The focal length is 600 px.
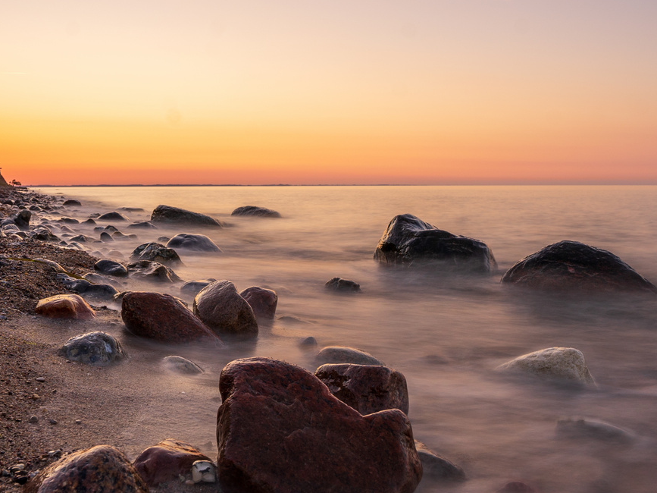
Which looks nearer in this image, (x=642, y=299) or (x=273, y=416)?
(x=273, y=416)

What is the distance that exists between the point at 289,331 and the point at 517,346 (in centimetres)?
236

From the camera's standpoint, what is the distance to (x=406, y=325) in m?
7.00

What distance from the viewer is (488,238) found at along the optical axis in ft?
55.7

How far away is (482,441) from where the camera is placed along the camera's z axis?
3.54 m

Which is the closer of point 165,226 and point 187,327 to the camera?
point 187,327

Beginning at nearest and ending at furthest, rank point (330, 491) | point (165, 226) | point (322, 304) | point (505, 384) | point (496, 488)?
point (330, 491), point (496, 488), point (505, 384), point (322, 304), point (165, 226)

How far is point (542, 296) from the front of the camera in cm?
860

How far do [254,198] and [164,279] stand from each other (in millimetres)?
39384

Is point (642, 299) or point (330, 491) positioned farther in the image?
point (642, 299)

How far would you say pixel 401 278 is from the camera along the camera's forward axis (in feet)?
33.5

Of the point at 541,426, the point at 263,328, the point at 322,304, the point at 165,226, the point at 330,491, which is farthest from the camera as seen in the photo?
the point at 165,226

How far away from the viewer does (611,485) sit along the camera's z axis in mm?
2963

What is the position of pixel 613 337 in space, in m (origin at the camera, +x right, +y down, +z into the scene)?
(3.23, 1.03, 6.50)

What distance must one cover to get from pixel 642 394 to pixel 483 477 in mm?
2269

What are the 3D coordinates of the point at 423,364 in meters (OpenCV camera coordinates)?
(0.89, 1.09, 5.43)

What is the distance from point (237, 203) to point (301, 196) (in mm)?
14964

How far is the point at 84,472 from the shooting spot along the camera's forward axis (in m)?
2.13

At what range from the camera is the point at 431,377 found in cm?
500

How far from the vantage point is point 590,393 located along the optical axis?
4485 millimetres

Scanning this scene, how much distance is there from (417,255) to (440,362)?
5505 mm

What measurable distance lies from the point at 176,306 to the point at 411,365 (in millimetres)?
2112

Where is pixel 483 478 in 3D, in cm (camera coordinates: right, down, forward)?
(82, 121, 303)
